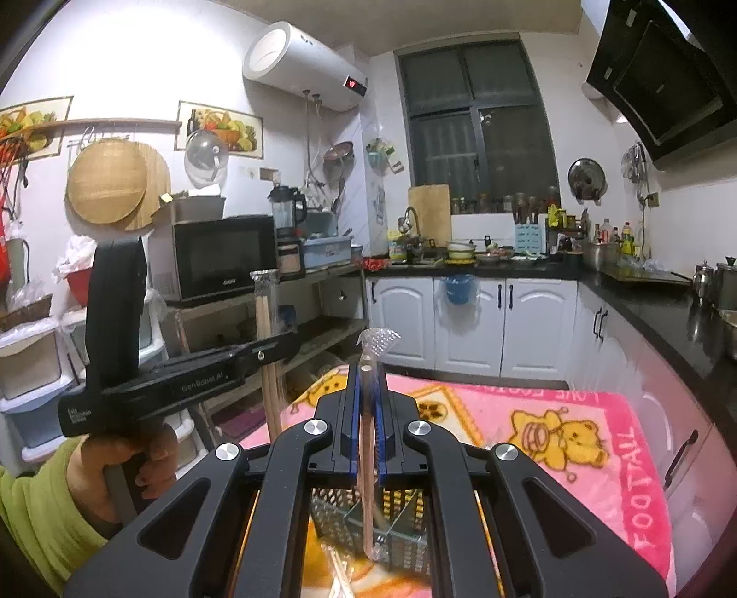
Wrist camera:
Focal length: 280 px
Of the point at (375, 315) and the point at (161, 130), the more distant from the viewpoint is the point at (375, 315).
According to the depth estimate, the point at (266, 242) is 1.000 meters from the camera.
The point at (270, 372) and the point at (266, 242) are 0.901 meters apart.
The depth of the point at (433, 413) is 0.560 meters.
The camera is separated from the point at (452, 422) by 0.521 meters.
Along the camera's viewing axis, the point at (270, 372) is 0.197 meters out.
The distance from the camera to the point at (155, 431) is 0.119 meters.
